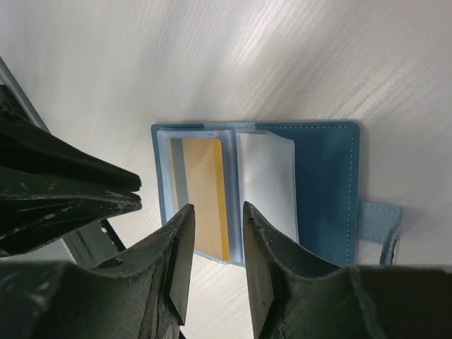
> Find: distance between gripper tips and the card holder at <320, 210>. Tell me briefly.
Roughly 0.056 m.
